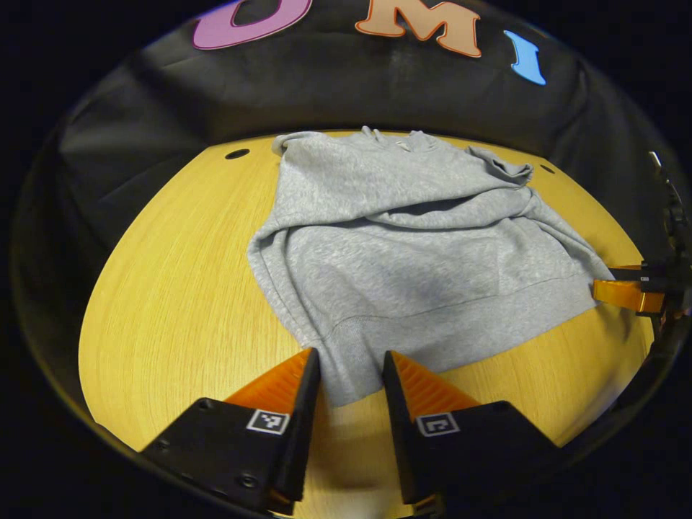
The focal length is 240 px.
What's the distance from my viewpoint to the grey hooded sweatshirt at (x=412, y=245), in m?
0.197 meters
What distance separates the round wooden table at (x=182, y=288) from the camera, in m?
0.175 meters
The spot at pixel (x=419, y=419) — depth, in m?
0.060 meters
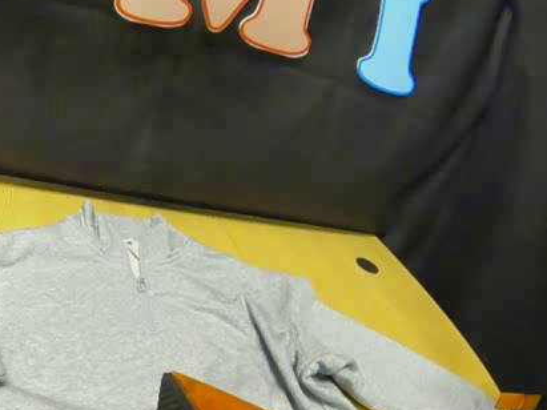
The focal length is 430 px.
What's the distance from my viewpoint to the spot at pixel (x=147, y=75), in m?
0.549 meters
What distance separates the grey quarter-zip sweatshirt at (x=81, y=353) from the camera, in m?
0.344 meters
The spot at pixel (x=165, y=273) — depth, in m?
0.500 meters
